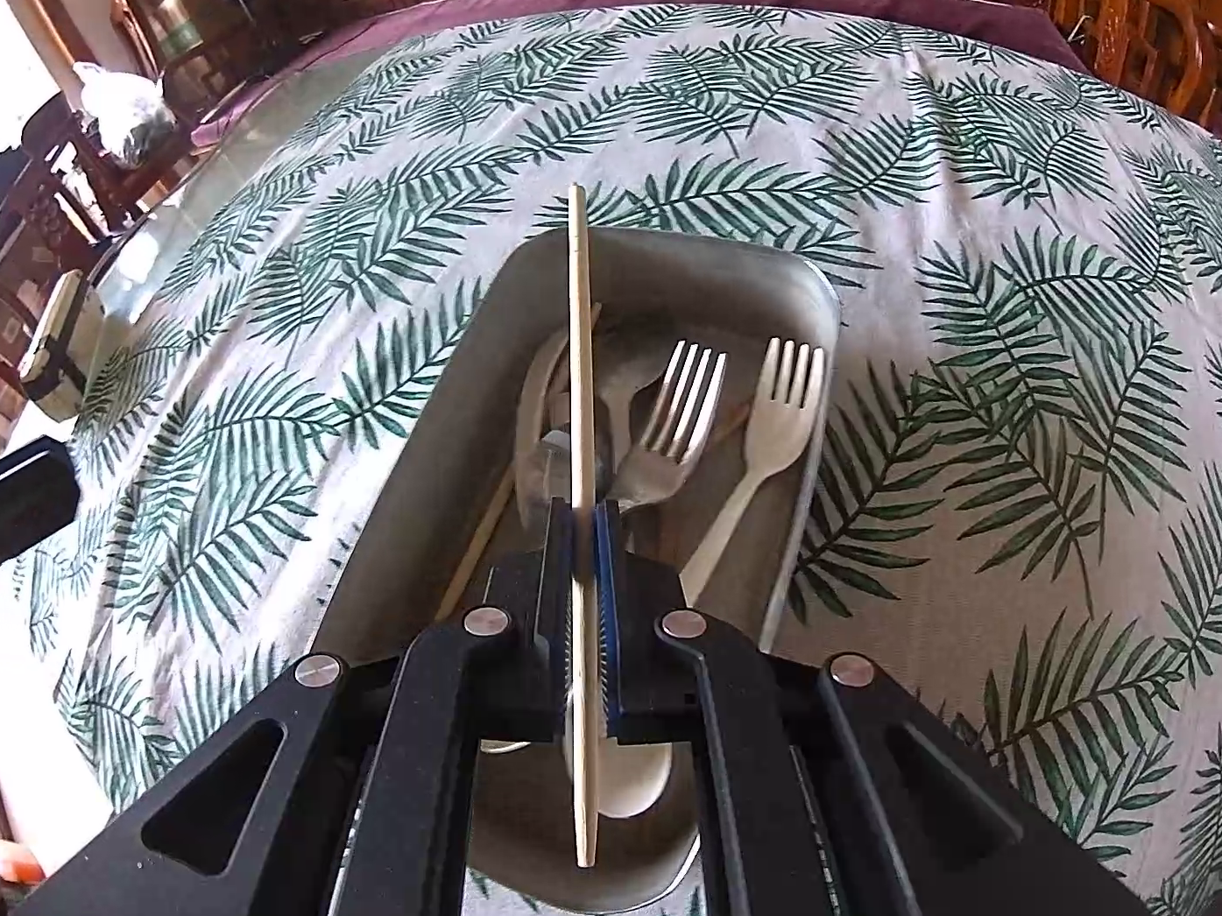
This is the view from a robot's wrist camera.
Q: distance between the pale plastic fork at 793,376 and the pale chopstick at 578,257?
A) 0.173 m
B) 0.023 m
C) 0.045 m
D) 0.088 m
D
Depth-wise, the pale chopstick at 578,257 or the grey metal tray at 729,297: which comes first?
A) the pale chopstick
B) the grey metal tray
A
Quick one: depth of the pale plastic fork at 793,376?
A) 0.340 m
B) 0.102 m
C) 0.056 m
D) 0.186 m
D
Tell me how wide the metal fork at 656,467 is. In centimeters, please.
2.2 cm.
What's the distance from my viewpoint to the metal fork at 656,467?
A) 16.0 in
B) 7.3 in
B
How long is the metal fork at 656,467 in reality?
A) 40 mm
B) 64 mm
B
